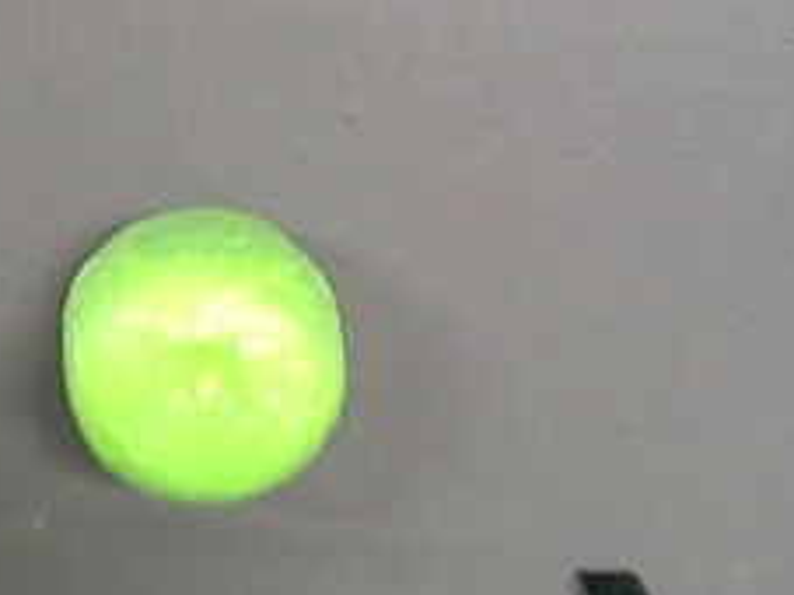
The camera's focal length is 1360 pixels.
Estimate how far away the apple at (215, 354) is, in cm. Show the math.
Physical size ~ 6.8 cm
Endpoints: (66, 376), (343, 336)
Apparent size = sqrt((343 - 66)**2 + (376 - 336)**2) = 280 px
Distance = focal length * physical size / apparent size = 1360 * 6.8 / 280 = 33.0 cm
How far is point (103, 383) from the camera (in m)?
0.322
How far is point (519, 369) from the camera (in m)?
0.391
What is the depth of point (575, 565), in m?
0.395
